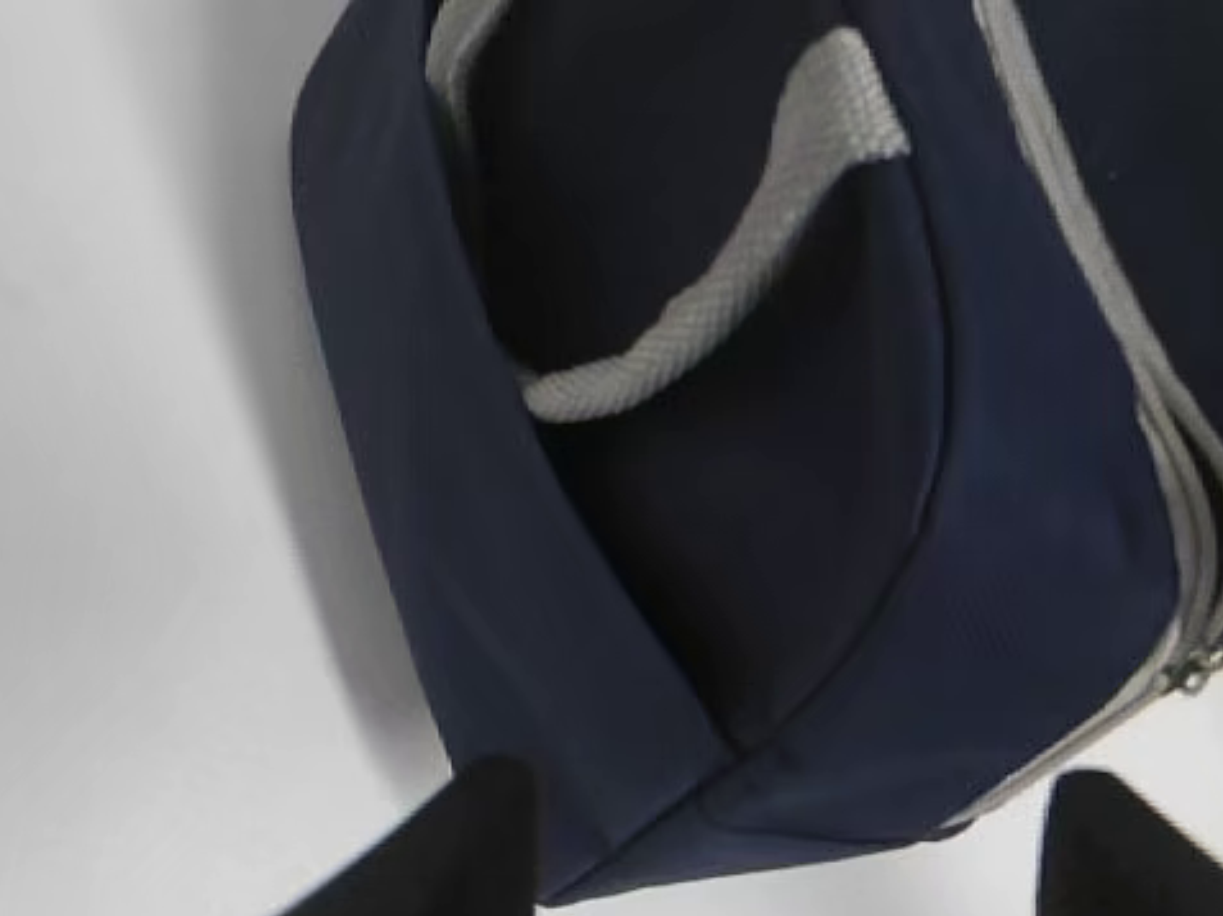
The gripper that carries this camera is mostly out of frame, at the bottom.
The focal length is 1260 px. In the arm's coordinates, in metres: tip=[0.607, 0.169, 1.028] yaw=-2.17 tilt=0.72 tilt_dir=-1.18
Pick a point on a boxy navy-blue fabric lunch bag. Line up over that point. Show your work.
Boxy navy-blue fabric lunch bag: at (844, 383)
Going straight down, the gripper lands at: (385, 869)
Offset right in the picture ≈ 0.032 m
Offset up in the picture ≈ 0.075 m
Picture right, in the arm's axes = (cos(yaw), sin(yaw)) = (cos(-2.17), sin(-2.17)) = (-0.564, -0.826)
Picture up, in the arm's axes = (-sin(yaw), cos(yaw)) = (0.826, -0.564)
Move = offset right × picture right + offset up × picture up = 0.032 × (-0.564, -0.826) + 0.075 × (0.826, -0.564) = (0.044, -0.069) m
Target = tip + move = (0.607, 0.169) + (0.044, -0.069) = (0.651, 0.100) m
Distance to move = √(0.044² + (-0.069)²) = 0.082 m
Lined up to begin with (within 0.02 m)? 0.082 ≥ 0.02, so no
